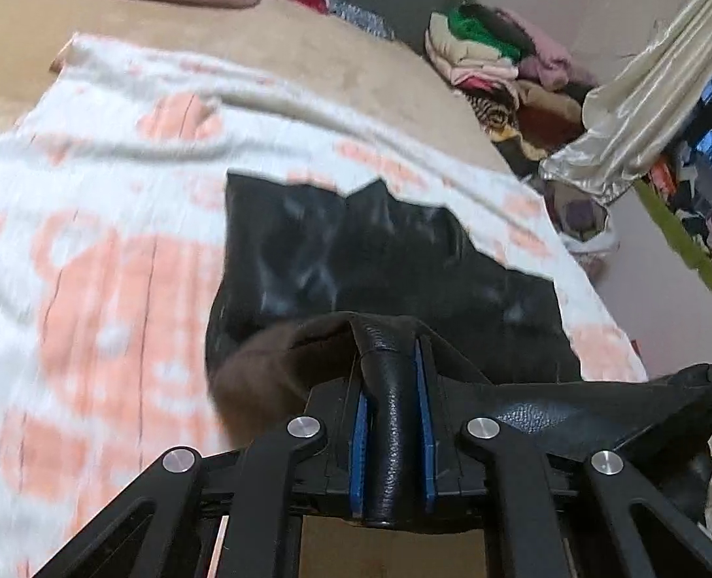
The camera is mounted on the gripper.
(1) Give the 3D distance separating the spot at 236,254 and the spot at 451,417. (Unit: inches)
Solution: 10.1
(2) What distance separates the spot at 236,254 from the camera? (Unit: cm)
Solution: 30.8
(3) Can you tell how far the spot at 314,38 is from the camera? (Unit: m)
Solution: 1.029
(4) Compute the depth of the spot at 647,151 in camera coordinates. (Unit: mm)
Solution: 1572
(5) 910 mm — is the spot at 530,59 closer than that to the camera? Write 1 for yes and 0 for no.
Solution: 0
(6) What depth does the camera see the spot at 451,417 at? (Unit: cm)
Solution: 8.4
